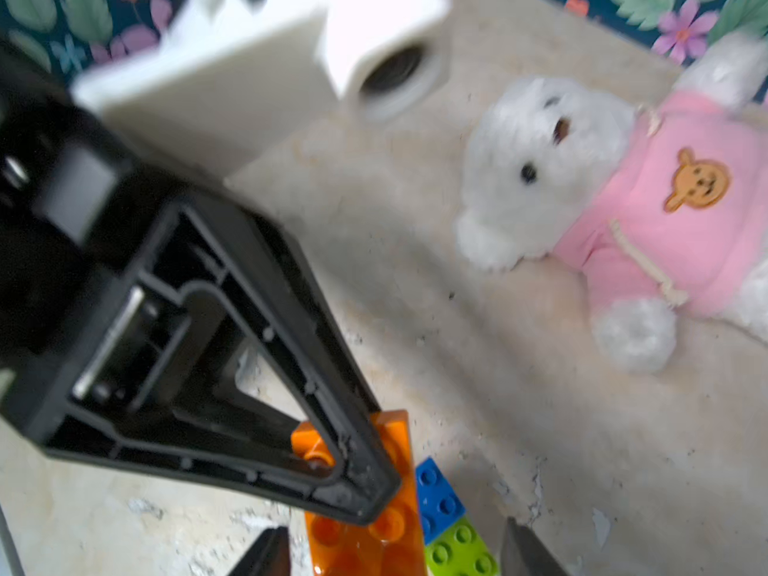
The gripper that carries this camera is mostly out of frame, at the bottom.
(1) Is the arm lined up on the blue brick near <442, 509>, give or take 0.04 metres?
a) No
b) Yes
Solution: a
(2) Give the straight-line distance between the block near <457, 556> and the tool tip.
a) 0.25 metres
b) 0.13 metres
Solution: b
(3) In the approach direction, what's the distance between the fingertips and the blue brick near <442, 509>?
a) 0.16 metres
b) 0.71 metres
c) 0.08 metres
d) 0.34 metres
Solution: c
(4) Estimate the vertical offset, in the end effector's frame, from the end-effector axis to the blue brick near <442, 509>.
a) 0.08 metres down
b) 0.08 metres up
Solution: a
